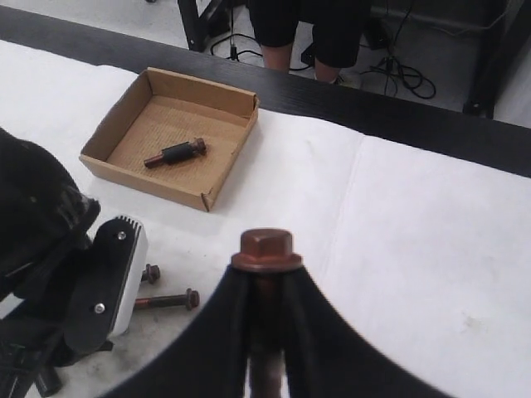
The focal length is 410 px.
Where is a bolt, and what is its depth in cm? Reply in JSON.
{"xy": [265, 247], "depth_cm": 11.0}
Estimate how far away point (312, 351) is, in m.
0.074
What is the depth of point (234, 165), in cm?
48.9
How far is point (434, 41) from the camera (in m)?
1.661
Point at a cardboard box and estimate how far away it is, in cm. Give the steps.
Position in the image: (200, 90)
Opposite edges: (107, 113), (238, 155)
Apparent size = sqrt((238 - 107)**2 + (155 - 113)**2) = 138 px
Actual size ~ 16.5 cm
Depth = focal length * actual size / apparent size = 410 * 16.5 / 138 = 49.0 cm
